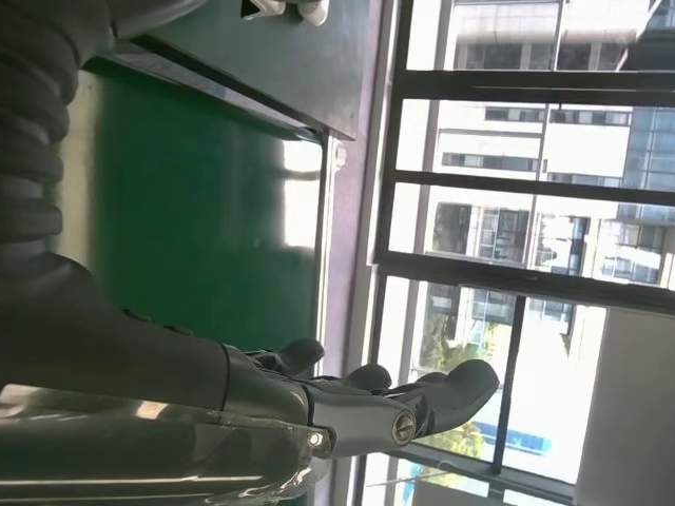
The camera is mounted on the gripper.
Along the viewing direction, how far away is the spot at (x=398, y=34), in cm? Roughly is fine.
Depth: 281 centimetres.

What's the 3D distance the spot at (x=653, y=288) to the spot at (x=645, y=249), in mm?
That's roughly 205 millimetres.

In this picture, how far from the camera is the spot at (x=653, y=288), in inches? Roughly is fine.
The camera is 87 inches from the spot at (x=653, y=288).

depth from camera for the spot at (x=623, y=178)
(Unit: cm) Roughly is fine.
The depth is 226 centimetres.

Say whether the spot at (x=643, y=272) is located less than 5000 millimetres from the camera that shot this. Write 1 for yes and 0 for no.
1

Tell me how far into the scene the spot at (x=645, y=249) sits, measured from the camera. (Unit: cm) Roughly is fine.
222 centimetres, roughly.

